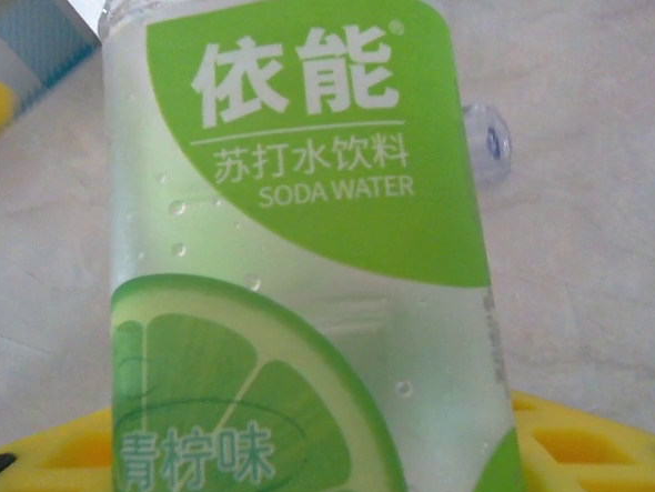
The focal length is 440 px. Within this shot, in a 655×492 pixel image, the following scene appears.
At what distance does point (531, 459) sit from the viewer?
0.060 meters

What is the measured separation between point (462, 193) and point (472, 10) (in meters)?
0.448

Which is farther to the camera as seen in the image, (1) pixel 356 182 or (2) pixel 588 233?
(2) pixel 588 233

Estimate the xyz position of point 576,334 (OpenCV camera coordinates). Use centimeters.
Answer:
(14.3, 5.1, 24.8)

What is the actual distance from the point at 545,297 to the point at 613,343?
0.138 ft

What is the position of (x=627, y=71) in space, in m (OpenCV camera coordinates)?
(0.236, -0.137, 0.338)

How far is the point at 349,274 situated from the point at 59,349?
1.169ft

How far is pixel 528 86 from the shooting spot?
0.355 metres

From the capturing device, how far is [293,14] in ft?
0.196

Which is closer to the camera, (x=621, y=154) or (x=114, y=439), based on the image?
(x=114, y=439)

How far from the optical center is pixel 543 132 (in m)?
0.327

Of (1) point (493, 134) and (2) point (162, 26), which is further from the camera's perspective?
(1) point (493, 134)

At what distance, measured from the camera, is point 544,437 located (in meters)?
0.069

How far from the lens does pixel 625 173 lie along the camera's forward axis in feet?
0.960

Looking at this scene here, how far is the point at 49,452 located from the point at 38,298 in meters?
0.364

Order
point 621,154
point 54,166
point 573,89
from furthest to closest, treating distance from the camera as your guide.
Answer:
point 54,166
point 573,89
point 621,154

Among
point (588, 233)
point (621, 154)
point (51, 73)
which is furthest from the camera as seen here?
point (51, 73)

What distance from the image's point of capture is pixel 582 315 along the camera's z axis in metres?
0.253

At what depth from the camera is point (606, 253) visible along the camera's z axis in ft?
0.879

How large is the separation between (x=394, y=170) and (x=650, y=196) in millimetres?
301

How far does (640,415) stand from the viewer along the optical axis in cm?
22.1

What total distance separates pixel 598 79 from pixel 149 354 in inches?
15.76

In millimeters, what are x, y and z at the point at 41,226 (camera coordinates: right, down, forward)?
(-274, -19, 415)
